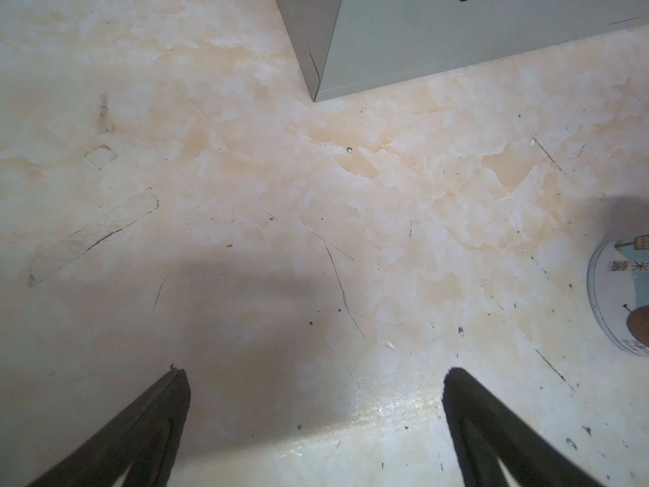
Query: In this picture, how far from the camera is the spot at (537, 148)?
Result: 20.7 cm
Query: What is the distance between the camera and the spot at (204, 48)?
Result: 16.5 cm
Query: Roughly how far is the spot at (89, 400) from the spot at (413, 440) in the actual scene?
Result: 16.4 cm
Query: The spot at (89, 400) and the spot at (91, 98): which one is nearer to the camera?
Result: the spot at (89, 400)
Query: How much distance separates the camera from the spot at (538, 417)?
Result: 17.3 cm
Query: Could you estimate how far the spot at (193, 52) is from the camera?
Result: 16.4 cm
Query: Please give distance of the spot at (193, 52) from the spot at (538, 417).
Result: 29.7 cm
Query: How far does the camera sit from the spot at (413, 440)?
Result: 15.5 cm
